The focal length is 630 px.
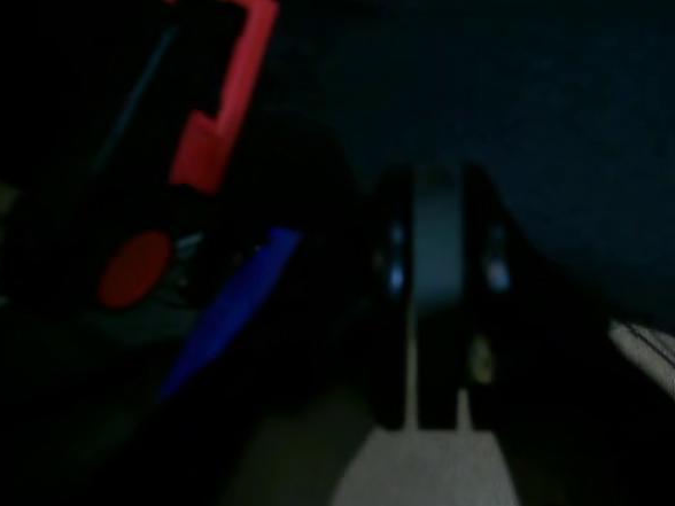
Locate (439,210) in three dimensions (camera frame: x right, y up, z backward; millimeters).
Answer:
(16, 7, -95)

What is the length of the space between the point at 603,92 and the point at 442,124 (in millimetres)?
36

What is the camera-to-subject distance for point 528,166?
13.3 centimetres

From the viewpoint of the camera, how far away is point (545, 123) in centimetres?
12.9

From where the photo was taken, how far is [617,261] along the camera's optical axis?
12.7 centimetres

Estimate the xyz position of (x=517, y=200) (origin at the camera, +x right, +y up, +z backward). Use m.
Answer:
(0.041, 0.012, -0.136)

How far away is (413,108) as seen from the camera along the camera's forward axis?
144 millimetres

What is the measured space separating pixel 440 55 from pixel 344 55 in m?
0.02

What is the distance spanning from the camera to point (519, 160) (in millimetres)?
134

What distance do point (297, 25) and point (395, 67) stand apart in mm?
28

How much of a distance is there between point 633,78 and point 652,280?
4.2cm

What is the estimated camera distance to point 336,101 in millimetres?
154

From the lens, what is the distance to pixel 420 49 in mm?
140

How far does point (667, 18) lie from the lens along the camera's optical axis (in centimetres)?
11.2

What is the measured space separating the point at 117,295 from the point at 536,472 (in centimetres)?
11.2

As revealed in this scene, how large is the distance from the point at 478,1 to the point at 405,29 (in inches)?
0.70

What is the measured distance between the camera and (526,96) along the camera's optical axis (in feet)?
0.43

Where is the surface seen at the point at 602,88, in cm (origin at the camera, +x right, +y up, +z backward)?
(5.5, 3.4, -12.1)
